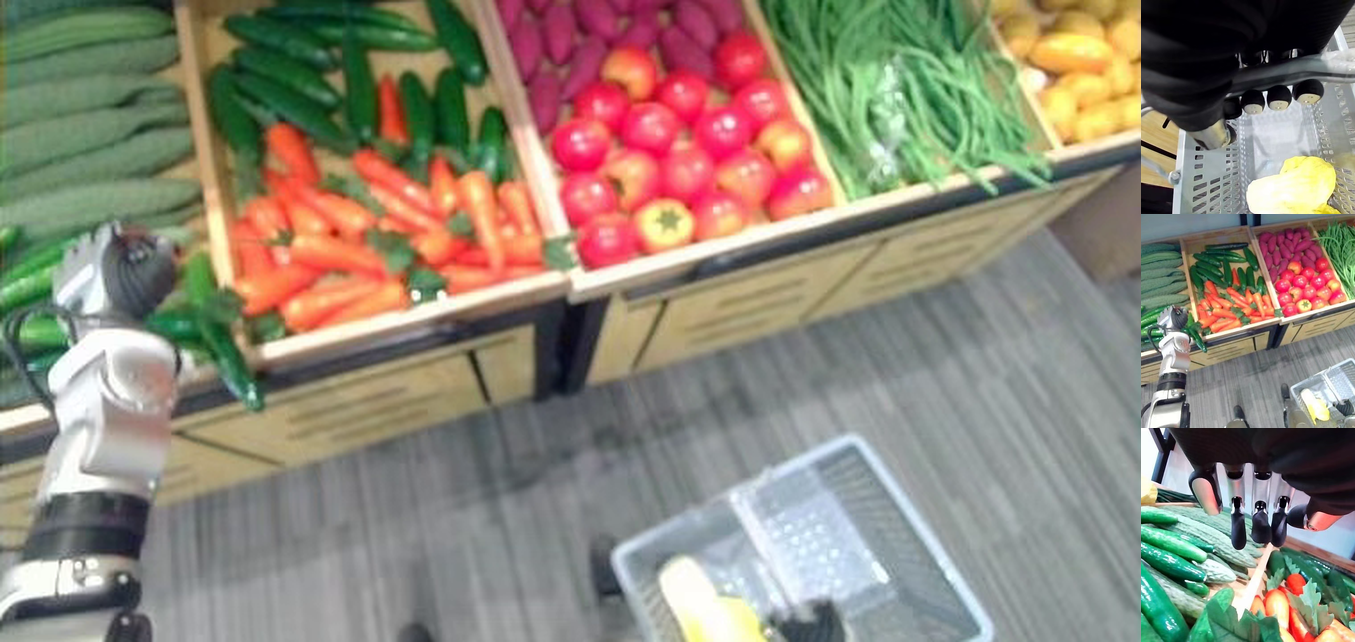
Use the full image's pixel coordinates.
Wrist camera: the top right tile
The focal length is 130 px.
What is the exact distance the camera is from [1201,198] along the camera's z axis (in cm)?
19.6

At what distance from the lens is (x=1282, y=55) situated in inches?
3.09

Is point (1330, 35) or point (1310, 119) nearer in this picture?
point (1330, 35)

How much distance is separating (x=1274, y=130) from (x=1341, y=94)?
211 mm

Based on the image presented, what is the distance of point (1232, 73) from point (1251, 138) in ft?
1.043

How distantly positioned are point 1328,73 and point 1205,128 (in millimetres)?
77

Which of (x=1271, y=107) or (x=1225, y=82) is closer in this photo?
(x=1225, y=82)

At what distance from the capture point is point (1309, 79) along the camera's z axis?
0.082 meters

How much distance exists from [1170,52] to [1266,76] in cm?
5.3

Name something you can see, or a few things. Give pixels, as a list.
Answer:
- yellow vegetable (1295,187)

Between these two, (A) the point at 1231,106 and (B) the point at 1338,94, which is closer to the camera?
(A) the point at 1231,106

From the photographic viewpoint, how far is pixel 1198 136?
0.267ft

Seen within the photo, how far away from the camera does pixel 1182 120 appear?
0.067m

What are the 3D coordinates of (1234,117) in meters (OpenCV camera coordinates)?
(-0.010, 0.008, 0.098)

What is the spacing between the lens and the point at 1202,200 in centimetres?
19.6

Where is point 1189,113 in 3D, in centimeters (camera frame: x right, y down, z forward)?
(-2.8, 0.3, 6.4)

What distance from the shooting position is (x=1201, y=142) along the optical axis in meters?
0.088

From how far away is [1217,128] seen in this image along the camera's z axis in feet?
0.271
